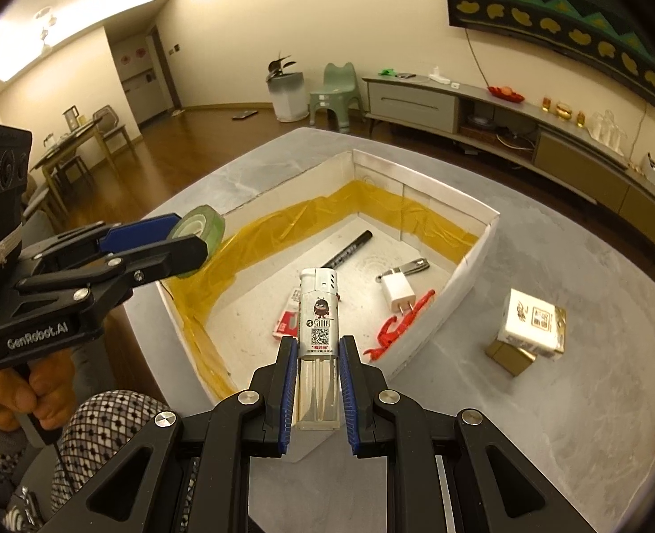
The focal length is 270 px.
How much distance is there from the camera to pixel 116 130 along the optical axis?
2.752 metres

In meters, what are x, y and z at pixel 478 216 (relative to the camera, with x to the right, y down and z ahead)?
(0.166, -0.056, 0.267)

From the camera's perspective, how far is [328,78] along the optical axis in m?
1.816

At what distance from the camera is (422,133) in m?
1.794

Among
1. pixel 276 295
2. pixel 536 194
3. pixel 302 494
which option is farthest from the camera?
pixel 536 194

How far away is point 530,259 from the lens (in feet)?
1.143

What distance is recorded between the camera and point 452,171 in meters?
0.536

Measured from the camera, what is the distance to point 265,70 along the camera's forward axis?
2.389 metres

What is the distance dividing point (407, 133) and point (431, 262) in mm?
1818

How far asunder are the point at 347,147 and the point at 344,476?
0.678 meters

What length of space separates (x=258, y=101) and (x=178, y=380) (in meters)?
3.380

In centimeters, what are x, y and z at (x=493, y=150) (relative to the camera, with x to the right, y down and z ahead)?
(92.1, -63.9, 122.5)

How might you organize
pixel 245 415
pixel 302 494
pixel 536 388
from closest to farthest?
pixel 245 415 → pixel 302 494 → pixel 536 388

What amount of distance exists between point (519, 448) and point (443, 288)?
20.5cm

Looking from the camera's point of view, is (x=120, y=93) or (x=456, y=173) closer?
(x=456, y=173)

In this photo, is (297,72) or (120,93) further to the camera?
(120,93)

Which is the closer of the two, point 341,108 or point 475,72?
point 475,72

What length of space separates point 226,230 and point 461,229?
276 mm

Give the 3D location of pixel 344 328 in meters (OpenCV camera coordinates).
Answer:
(0.020, 0.072, 0.316)

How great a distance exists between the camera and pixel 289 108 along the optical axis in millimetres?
2165

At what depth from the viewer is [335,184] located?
0.381 meters

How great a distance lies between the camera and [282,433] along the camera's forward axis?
2.69 inches

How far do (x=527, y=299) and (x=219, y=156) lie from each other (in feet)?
7.478
